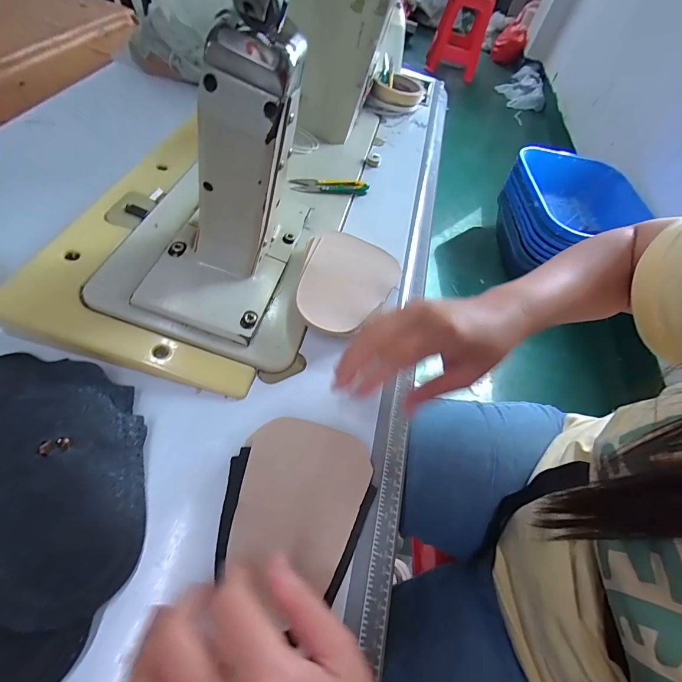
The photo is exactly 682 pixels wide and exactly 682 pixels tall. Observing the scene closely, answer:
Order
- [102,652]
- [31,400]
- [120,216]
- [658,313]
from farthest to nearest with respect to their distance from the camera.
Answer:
[120,216] > [658,313] > [31,400] > [102,652]

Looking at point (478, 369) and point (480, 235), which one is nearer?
point (478, 369)

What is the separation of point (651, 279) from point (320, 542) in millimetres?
322

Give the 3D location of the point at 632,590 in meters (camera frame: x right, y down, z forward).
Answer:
(0.175, 0.150, 0.208)

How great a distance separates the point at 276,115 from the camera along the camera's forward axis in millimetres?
219

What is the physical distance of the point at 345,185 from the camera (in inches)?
17.53

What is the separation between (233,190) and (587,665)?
17.47 inches

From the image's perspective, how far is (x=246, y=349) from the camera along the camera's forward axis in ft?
0.962

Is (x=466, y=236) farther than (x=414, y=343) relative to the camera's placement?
Yes

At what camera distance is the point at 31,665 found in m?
0.171

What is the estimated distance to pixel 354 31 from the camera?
0.391 metres

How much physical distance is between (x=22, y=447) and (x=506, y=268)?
169.7cm

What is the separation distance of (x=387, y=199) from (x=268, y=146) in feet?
0.917

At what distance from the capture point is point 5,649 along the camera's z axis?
168 millimetres

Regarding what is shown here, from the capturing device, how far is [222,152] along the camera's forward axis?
23.7 centimetres

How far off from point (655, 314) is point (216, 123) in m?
0.353

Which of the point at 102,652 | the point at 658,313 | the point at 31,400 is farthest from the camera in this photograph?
the point at 658,313

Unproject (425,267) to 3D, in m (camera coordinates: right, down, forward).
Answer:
(0.104, -0.091, 0.430)

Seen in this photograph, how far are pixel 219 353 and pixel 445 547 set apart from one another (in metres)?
0.344

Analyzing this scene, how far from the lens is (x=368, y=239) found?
0.446 meters

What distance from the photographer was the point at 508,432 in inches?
15.48

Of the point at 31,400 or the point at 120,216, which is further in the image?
the point at 120,216

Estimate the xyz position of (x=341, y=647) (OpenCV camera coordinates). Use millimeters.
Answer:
(0, 144, 163)
